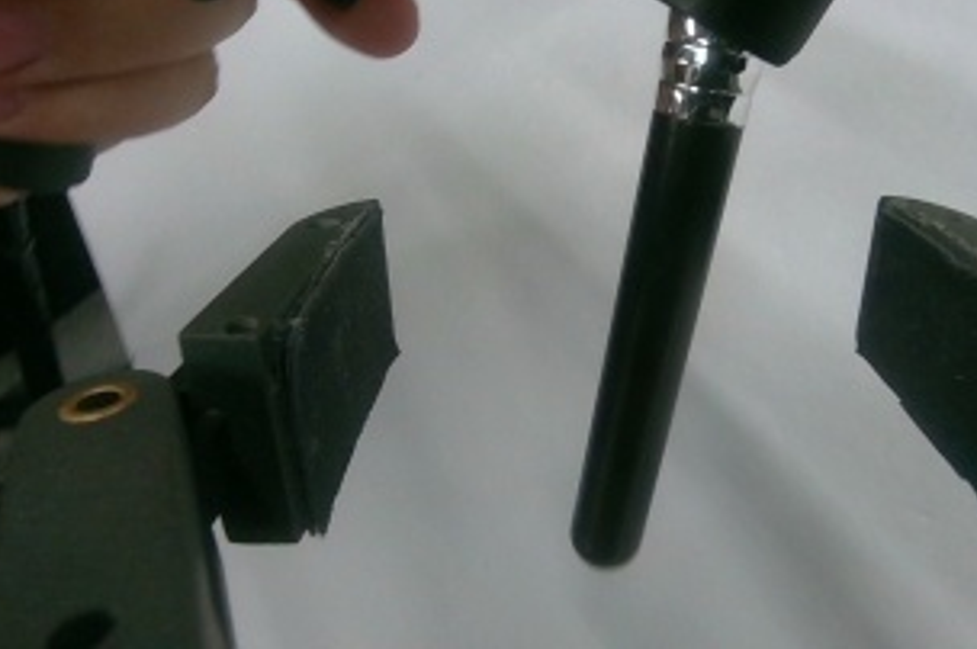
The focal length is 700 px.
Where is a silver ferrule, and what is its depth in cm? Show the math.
Location: (708, 78)
Edges: (664, 63), (752, 81)
Span in pixels = √((752 − 664)² + (81 − 63)²) = 90 px
Actual span ≈ 1.1 cm
Distance = focal length × actual span / span in pixels = 700 × 1.1 / 90 = 8.6 cm
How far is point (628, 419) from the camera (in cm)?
9.6
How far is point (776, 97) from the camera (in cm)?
22.1
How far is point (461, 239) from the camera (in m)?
0.233
